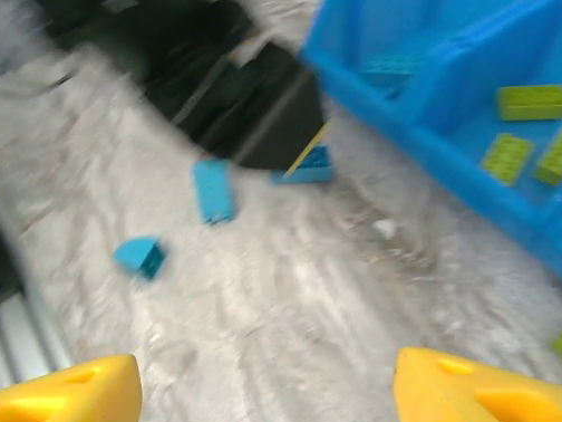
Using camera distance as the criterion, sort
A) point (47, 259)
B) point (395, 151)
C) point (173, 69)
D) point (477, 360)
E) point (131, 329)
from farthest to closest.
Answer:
point (395, 151), point (47, 259), point (131, 329), point (477, 360), point (173, 69)

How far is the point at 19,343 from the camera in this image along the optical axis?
14.68 inches

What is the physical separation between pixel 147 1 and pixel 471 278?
336 mm

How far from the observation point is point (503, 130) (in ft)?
1.534

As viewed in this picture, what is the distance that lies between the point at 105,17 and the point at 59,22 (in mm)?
17

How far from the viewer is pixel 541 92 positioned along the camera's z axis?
465 millimetres

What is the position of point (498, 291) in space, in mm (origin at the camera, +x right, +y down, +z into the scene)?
(183, 68, 372)

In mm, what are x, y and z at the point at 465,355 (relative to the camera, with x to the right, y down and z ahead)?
(144, 113, 346)

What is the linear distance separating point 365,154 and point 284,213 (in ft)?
0.366

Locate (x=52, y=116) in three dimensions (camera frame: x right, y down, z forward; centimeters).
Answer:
(-29.0, -12.0, 53.6)

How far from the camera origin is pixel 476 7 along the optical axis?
52.8 centimetres

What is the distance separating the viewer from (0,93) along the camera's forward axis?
0.572m

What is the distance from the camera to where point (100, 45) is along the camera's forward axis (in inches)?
6.58

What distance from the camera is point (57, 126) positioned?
0.525 m

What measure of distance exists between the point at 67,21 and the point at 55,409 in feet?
0.466

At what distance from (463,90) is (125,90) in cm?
40.2

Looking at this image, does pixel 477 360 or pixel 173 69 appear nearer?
pixel 173 69

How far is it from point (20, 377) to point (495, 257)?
0.422 metres

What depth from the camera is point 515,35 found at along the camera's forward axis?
41.1 centimetres

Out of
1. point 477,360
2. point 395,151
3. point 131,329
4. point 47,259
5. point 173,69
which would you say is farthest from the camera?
point 395,151

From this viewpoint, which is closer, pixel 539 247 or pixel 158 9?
pixel 158 9

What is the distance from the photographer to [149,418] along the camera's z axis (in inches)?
13.09

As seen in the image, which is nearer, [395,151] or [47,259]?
[47,259]
